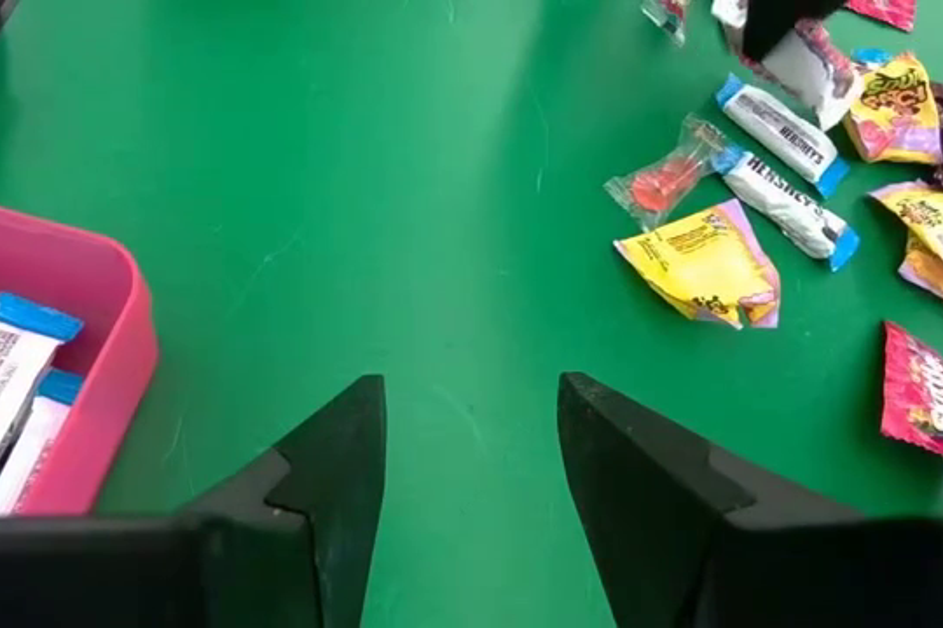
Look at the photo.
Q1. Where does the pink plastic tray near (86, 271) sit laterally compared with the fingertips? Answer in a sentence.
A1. Lining my fingers up with the pink plastic tray near (86, 271) takes a sideways move of 131 millimeters to the left.

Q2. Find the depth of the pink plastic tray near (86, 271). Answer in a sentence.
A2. The pink plastic tray near (86, 271) is at a depth of 207 millimeters.

